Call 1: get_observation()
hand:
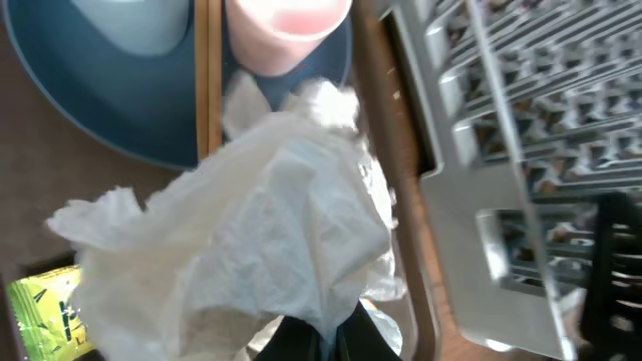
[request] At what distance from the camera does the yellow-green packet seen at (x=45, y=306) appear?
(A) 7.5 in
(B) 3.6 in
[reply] A
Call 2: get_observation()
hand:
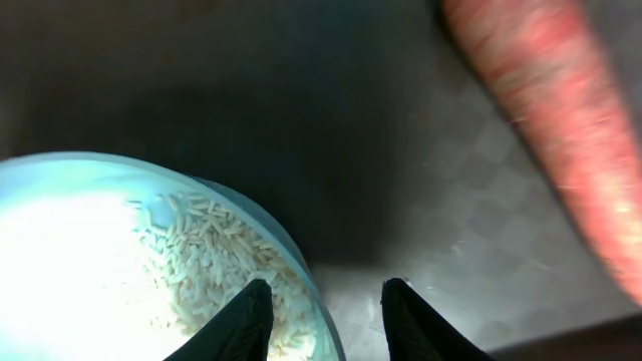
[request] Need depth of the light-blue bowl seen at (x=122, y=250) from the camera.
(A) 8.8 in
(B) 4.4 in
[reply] B
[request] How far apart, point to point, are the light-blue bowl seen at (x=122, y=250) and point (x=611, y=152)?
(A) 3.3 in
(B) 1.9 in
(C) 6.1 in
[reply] C
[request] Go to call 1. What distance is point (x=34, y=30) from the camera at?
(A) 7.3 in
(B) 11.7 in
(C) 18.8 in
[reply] A
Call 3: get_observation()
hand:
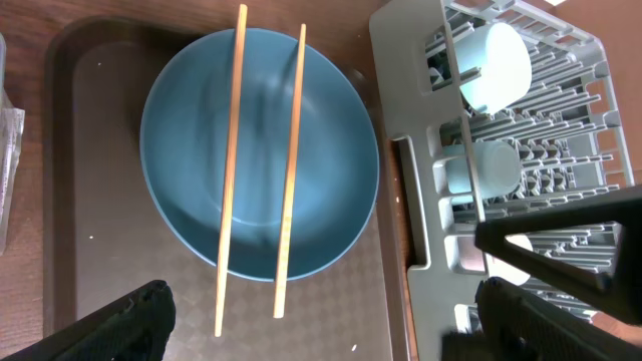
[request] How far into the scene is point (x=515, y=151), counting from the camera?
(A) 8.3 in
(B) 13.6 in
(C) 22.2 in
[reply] B
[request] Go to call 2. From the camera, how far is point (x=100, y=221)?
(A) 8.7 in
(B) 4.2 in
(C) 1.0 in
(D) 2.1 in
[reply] B
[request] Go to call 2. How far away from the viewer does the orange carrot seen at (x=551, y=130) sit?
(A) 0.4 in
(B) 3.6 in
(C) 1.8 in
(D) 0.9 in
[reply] B
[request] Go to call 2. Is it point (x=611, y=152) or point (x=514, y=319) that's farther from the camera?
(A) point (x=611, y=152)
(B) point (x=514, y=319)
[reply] B
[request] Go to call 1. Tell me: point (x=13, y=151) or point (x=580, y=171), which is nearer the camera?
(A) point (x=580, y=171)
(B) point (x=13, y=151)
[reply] B
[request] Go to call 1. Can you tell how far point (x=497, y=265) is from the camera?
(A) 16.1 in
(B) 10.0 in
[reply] B
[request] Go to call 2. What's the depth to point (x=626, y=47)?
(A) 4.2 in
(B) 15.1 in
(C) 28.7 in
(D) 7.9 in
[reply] A
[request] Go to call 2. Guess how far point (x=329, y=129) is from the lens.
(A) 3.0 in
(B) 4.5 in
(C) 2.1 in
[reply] B
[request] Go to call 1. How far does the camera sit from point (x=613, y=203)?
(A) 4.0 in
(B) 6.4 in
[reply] B
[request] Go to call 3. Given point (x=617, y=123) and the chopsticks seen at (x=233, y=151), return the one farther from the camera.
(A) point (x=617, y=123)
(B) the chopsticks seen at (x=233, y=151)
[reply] A
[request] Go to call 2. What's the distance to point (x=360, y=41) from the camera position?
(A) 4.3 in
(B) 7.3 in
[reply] A
